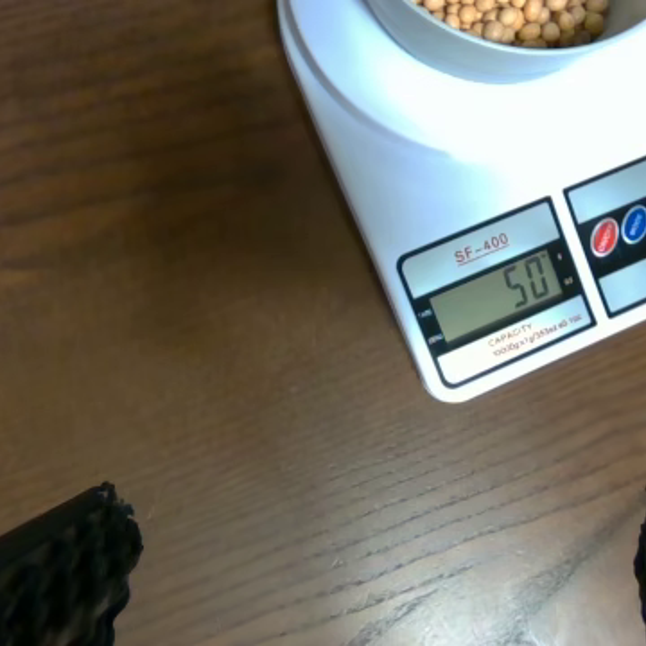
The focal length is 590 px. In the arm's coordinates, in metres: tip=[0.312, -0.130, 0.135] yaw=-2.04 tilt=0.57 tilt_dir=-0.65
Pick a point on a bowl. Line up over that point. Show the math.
Bowl: pixel (485, 61)
Where the gripper would land: (347, 442)
Offset right in the picture ≈ 0.035 m
Offset up in the picture ≈ 0.120 m
Picture right, in the arm's axes = (cos(yaw), sin(yaw)) = (cos(-2.04), sin(-2.04)) = (-0.452, -0.892)
Picture up, in the arm's axes = (-sin(yaw), cos(yaw)) = (0.892, -0.452)
Move = offset right · picture right + offset up · picture up = 0.035 · (-0.452, -0.892) + 0.120 · (0.892, -0.452) = (0.091, -0.085) m
Goal = tip + move = (0.312, -0.130) + (0.091, -0.085) = (0.403, -0.215) m
Length of the move = √(0.091² + (-0.085)²) = 0.125 m
Lined up before moving (within 0.02 m)? 0.125 ≥ 0.02, so no
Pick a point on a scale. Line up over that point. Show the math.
Scale: pixel (541, 189)
Where the gripper would land: (347, 442)
Offset right in the picture ≈ 0.072 m
Offset up in the picture ≈ 0.101 m
Picture right, in the arm's axes = (cos(yaw), sin(yaw)) = (cos(-2.04), sin(-2.04)) = (-0.452, -0.892)
Picture up, in the arm's axes = (-sin(yaw), cos(yaw)) = (0.892, -0.452)
Move = offset right · picture right + offset up · picture up = 0.072 · (-0.452, -0.892) + 0.101 · (0.892, -0.452) = (0.058, -0.110) m
Goal = tip + move = (0.312, -0.130) + (0.058, -0.110) = (0.370, -0.240) m
Length of the move = √(0.058² + (-0.110)²) = 0.124 m
Lined up before moving (within 0.02 m)? 0.124 ≥ 0.02, so no
